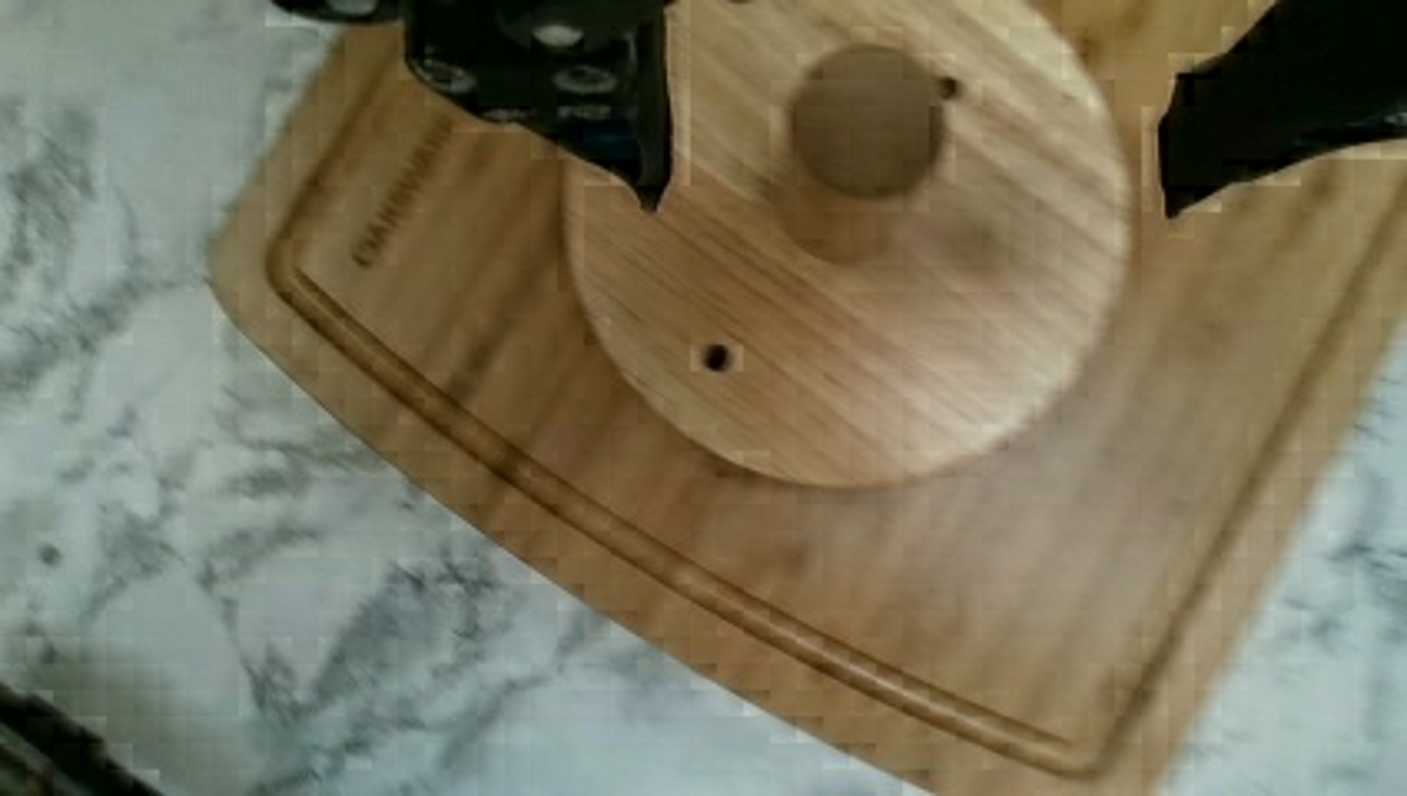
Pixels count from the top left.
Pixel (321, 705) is 0 in above the counter.
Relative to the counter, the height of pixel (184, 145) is 0 in.
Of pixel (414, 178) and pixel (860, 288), pixel (860, 288) is higher.
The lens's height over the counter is 12 in.
